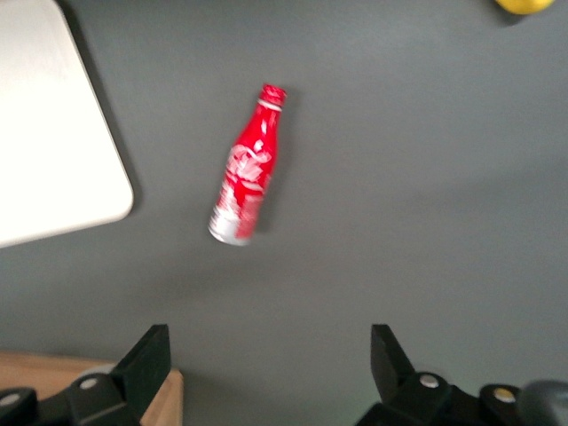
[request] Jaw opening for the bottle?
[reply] From the image, the width of the bottle is estimated at 5.1 cm.
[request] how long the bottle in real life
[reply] End to end, the bottle spans about 18.5 cm.
